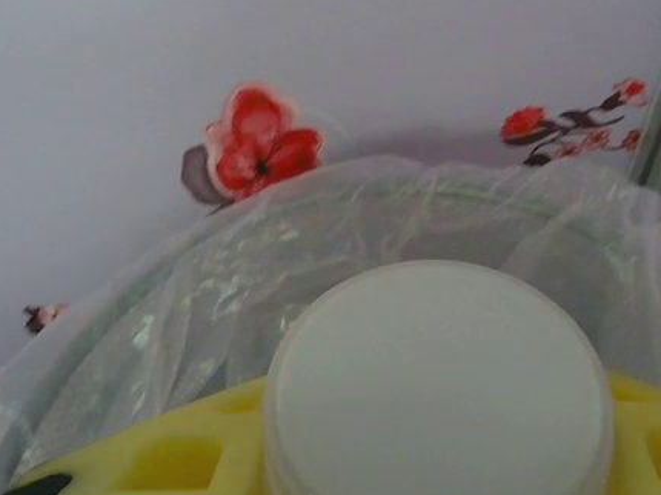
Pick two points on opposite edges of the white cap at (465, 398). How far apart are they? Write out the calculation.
Real size ≈ 3.7 cm
Opposite edges: (266, 398), (609, 398)
Size in pixels = 609 − 266 = 343 px
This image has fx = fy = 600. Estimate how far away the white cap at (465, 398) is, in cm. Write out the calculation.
Depth = focal length × real size / size in pixels = 600 × 3.7 / 343 = 6.5 cm
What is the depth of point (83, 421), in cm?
18.6
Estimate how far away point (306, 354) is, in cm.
6.9
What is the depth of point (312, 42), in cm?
32.8
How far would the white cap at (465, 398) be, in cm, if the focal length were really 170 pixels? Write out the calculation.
Depth = focal length × real size / size in pixels = 170 × 3.7 / 343 = 1.8 cm
